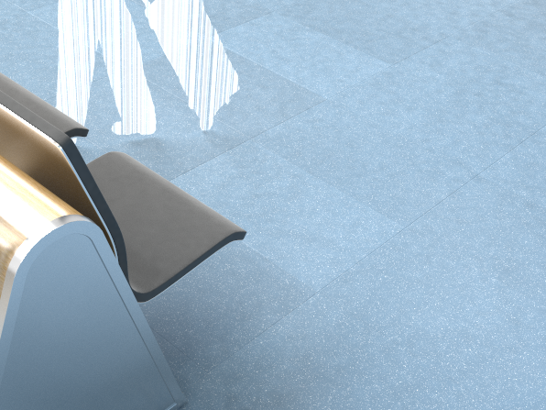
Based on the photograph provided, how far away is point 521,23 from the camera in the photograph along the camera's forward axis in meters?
4.39

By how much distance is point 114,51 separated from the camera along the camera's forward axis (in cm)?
289

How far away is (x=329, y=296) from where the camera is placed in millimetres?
2533

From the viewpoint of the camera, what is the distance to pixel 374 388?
2.25 meters

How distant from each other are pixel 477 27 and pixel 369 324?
2.36m

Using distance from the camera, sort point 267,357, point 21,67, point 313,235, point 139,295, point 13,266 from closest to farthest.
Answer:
point 13,266 → point 139,295 → point 267,357 → point 313,235 → point 21,67

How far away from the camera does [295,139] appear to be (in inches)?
128

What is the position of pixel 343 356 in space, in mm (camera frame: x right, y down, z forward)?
(204, 436, 2336)

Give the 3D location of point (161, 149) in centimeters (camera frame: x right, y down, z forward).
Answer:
(-42, -21, 309)

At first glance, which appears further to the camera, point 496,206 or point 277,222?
point 496,206

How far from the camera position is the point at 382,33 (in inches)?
162

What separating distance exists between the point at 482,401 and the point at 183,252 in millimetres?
939

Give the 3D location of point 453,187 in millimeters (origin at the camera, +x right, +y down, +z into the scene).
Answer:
(671, -63, 3093)

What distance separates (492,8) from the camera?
14.8ft

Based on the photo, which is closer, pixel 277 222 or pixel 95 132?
pixel 277 222

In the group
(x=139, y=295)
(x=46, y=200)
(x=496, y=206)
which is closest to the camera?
(x=46, y=200)

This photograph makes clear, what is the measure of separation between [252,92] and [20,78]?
985 mm

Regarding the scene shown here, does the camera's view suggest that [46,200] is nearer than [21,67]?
Yes

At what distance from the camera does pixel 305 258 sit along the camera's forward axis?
8.76 ft

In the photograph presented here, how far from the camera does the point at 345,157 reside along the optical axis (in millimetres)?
3183

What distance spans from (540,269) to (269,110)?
1270 mm

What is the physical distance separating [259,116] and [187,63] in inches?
17.8

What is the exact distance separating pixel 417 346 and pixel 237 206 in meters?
0.82
